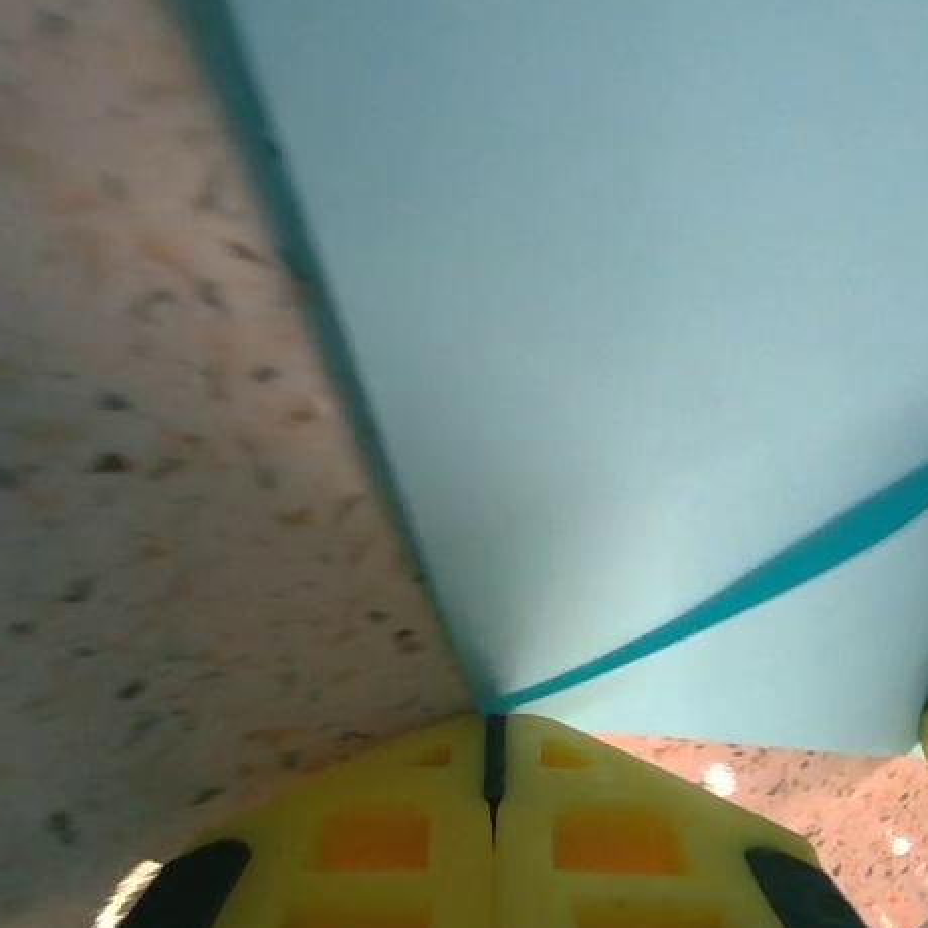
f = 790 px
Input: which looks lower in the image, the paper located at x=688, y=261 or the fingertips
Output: The fingertips
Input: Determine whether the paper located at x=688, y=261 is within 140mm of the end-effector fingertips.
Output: Yes
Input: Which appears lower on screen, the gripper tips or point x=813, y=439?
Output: The gripper tips
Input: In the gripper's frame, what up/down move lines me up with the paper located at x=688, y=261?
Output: Up: 56mm
